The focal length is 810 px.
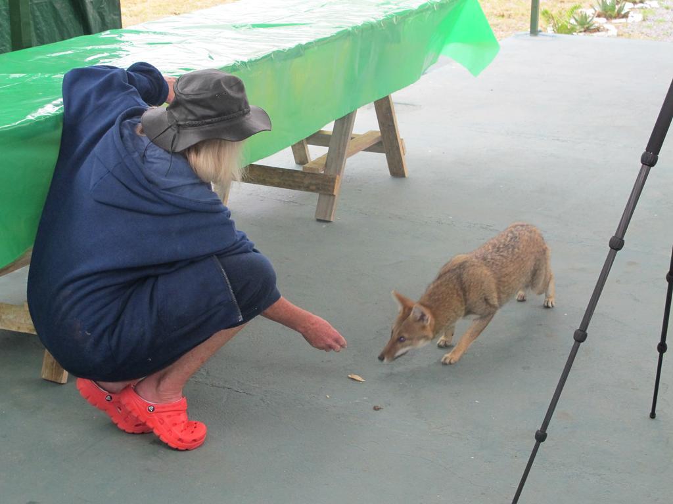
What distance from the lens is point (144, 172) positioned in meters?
2.56

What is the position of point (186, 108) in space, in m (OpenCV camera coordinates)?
(-0.47, -0.45, 2.55)

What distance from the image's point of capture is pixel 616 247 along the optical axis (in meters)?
2.46

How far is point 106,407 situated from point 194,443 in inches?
14.3

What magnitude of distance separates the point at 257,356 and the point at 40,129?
1.39 meters

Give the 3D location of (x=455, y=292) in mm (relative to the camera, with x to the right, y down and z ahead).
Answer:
(541, 184, 3676)

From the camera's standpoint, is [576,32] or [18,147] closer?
[18,147]

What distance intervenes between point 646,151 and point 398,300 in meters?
1.39

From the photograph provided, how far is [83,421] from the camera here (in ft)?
10.1

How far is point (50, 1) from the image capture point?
20.6 ft

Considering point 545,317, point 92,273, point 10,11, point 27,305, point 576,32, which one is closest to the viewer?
point 92,273

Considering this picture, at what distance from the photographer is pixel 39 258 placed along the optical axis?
2760mm

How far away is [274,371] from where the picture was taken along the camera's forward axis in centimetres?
346

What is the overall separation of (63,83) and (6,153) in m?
0.42

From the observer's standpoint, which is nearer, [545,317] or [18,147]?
[18,147]

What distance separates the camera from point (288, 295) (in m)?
4.13

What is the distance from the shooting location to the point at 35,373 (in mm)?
3379

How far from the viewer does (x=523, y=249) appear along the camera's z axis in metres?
3.91

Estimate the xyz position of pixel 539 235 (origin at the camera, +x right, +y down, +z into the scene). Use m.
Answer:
(1.02, -0.08, 4.06)

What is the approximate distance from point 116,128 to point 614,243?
1.64m

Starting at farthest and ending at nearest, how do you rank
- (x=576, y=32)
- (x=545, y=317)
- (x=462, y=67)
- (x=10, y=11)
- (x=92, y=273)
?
(x=576, y=32), (x=462, y=67), (x=10, y=11), (x=545, y=317), (x=92, y=273)

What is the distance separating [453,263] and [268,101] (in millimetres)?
1167
